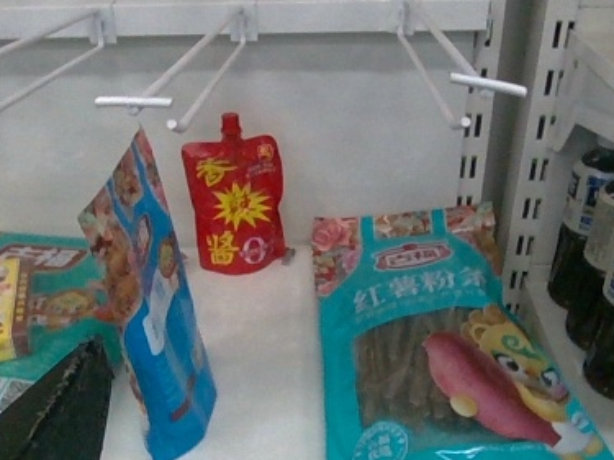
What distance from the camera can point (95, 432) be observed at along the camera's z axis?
9.4cm

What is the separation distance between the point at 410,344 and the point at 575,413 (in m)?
0.136

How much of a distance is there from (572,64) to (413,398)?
0.361 metres

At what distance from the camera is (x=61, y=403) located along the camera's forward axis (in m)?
0.082

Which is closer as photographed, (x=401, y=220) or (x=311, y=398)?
(x=311, y=398)

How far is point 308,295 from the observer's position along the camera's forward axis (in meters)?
0.676

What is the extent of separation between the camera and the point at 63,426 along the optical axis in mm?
82

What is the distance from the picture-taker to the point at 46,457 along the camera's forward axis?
0.078 meters

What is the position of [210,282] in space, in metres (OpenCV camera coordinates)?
(-0.102, 0.055, 0.697)

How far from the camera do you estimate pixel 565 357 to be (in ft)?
2.192

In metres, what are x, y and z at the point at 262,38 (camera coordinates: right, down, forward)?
(-0.043, -0.185, 0.633)

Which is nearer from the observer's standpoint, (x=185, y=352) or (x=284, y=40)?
(x=185, y=352)

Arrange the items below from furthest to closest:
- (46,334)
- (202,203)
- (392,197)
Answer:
(392,197) > (202,203) > (46,334)

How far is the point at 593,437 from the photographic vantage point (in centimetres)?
46.8

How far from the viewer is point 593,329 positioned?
645 millimetres

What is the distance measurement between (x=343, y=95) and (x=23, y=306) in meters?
0.357

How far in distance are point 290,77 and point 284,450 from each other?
355 millimetres

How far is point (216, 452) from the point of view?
0.504 meters

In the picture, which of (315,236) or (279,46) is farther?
(315,236)

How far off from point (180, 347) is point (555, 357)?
39.5 cm

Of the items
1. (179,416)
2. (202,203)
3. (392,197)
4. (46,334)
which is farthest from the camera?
(392,197)

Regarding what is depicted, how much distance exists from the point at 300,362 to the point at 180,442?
137 mm

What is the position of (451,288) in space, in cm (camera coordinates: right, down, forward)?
(12.9, 5.3, 59.4)
